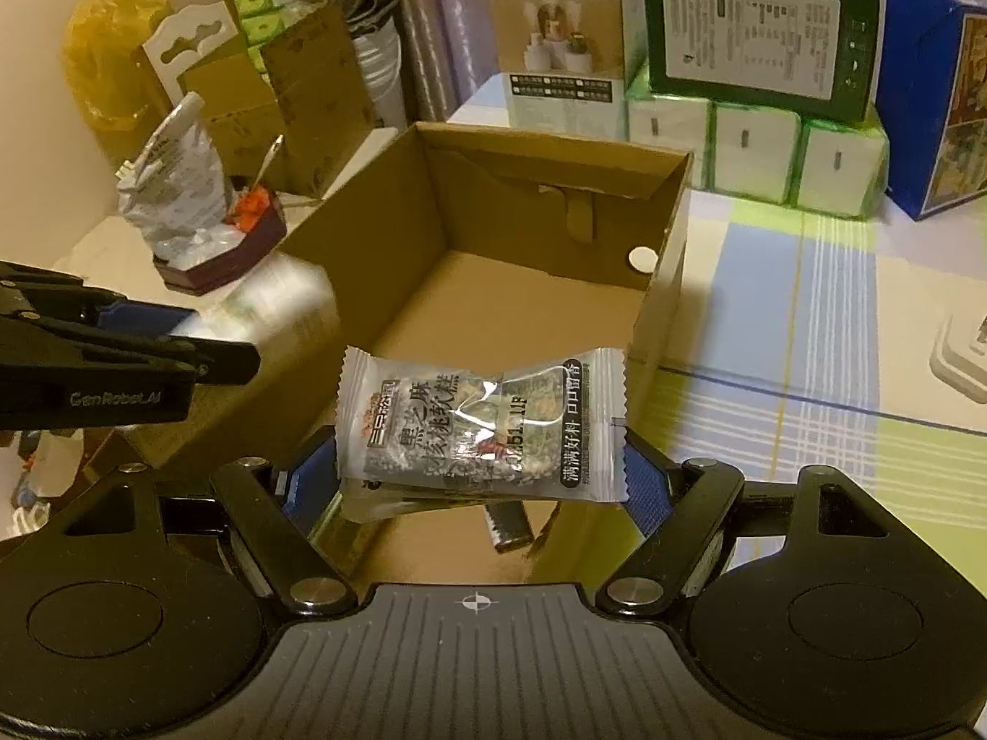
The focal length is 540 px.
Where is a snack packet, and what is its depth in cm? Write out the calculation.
Location: (539, 430)
Opposite edges: (336, 424), (623, 425)
Apparent size = √((623 - 336)² + (425 - 424)²) = 287 px
Actual size ≈ 7.2 cm
Depth = focal length · actual size / apparent size = 540 · 7.2 / 287 = 13.5 cm
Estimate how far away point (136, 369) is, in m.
0.14
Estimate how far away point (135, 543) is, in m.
0.06
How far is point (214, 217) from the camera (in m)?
1.06
